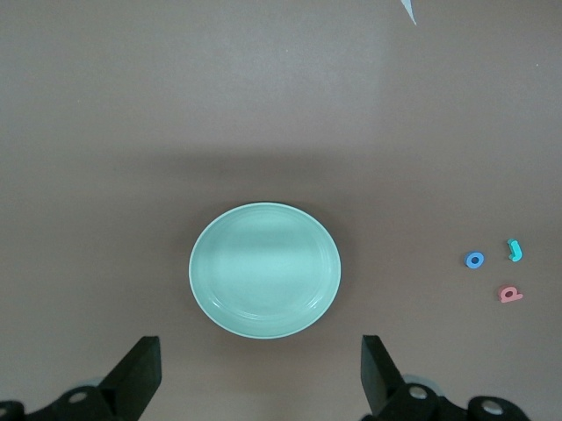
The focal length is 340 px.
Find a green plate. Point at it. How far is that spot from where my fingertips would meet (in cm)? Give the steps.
Where the fingertips would meet: pixel (262, 342), depth ≈ 16.4 cm
Green plate: pixel (266, 267), depth ≈ 46.4 cm
Forward = object depth - fingertip depth = 46.4 - 16.4 = 30.0 cm
Right of the fingertips ≈ -1.3 cm
Down from the fingertips ≈ 1.0 cm
Distance = sqrt(forward^2 + right^2 + down^2) = sqrt(30.0^2 + (-1.3)^2 + 1.0^2) = 30.0 cm
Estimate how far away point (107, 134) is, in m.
0.409
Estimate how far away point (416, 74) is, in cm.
40.4
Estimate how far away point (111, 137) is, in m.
0.410
